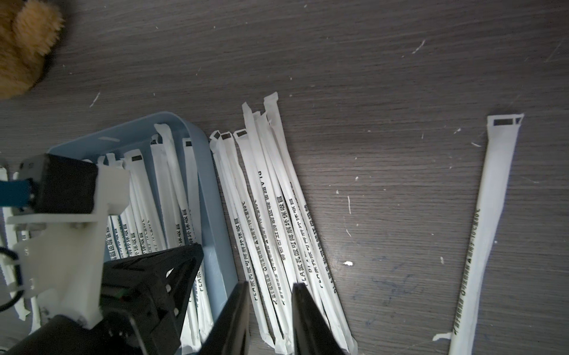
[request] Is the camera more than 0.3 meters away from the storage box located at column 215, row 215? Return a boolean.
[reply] False
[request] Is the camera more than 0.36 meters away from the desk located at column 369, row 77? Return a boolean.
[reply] False
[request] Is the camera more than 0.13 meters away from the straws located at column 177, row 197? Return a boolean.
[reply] True
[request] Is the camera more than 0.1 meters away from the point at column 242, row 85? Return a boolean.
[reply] True
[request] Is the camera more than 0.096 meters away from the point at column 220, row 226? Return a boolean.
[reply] True
